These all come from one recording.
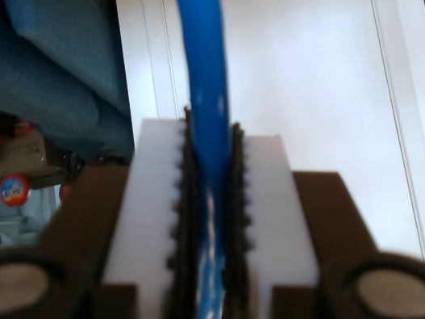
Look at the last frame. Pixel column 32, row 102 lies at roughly 4 feet from the camera.
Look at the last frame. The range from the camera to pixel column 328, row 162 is 6 feet.
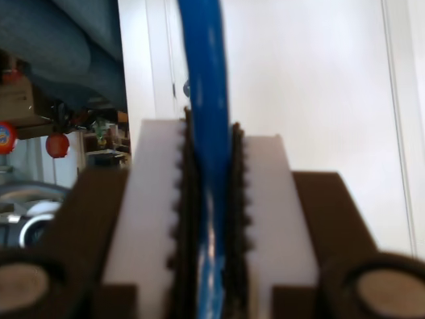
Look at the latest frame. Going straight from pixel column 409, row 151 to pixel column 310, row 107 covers 1 foot.
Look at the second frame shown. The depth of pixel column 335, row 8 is 5 feet.
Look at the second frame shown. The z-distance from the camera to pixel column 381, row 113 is 5 feet.
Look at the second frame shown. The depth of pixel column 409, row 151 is 5 feet.
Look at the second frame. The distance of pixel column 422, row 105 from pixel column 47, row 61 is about 4 feet.
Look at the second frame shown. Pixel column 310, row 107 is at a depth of 6 feet.
